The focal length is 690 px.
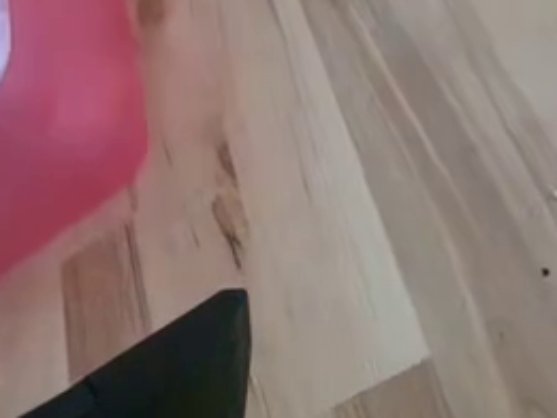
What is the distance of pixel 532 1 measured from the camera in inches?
7.79

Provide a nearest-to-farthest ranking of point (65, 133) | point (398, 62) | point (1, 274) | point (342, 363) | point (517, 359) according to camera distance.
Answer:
point (517, 359)
point (342, 363)
point (398, 62)
point (65, 133)
point (1, 274)

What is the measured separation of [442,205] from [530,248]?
0.096ft

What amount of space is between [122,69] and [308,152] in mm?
102

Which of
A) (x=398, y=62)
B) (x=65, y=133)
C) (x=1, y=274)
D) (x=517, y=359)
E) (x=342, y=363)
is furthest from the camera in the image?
(x=1, y=274)

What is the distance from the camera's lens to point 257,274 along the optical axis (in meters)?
0.225

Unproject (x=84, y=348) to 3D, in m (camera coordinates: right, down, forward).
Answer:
(-0.069, 0.050, 0.261)

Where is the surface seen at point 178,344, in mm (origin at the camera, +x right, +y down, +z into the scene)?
(-12, 16, 86)

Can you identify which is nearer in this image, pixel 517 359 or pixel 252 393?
pixel 517 359

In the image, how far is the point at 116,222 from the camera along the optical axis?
27.6 cm

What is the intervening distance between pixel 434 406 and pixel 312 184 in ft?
0.268

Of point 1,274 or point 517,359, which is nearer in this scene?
point 517,359

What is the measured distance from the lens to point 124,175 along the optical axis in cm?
27.7

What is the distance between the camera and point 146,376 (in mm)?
78

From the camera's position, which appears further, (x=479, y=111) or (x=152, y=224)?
(x=152, y=224)

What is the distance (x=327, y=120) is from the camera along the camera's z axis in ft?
0.753

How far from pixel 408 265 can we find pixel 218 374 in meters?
0.111

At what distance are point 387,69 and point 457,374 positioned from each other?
101 mm

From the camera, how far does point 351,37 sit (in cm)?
23.7

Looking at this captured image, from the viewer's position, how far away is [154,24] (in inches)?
12.20

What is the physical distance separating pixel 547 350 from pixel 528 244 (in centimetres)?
2.8

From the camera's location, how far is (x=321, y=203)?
0.219 m

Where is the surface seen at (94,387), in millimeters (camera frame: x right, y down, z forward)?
(-19, 19, 76)
